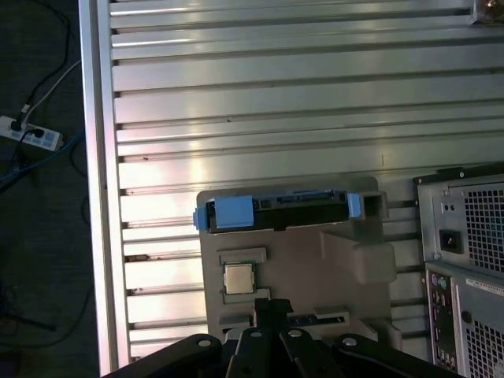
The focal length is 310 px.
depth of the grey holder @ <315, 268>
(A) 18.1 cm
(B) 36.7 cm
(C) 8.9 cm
(B) 36.7 cm
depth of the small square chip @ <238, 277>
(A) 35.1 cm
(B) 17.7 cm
(A) 35.1 cm
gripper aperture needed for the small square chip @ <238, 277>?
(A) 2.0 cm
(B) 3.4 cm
(B) 3.4 cm
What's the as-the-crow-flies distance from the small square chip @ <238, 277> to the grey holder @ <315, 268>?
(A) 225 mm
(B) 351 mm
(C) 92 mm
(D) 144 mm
(C) 92 mm
